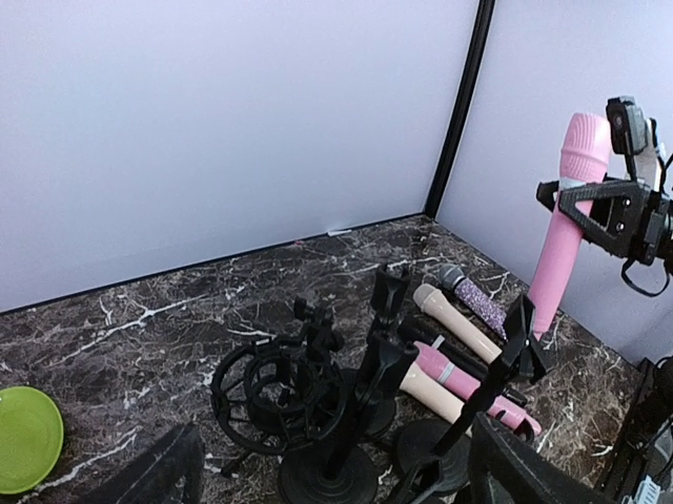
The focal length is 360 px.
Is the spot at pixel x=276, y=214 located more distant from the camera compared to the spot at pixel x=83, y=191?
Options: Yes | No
Yes
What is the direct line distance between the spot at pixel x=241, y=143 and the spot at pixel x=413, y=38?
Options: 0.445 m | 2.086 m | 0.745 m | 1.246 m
0.445 m
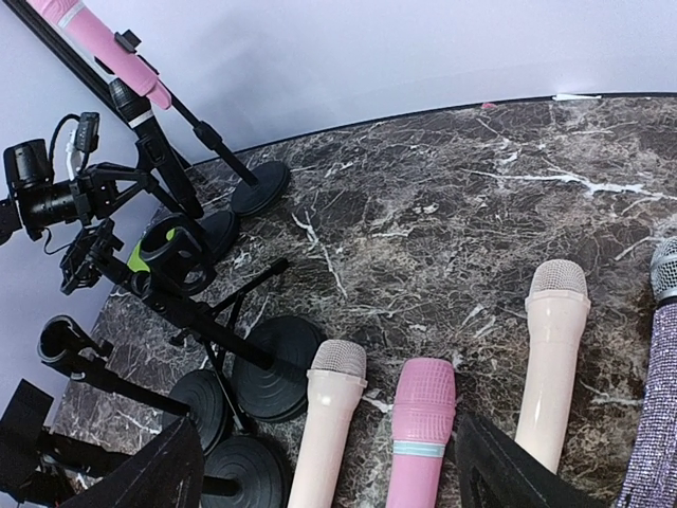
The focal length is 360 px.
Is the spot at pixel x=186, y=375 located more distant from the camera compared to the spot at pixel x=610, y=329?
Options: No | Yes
Yes
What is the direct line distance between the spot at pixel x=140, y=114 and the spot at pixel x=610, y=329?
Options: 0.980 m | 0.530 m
0.530 m
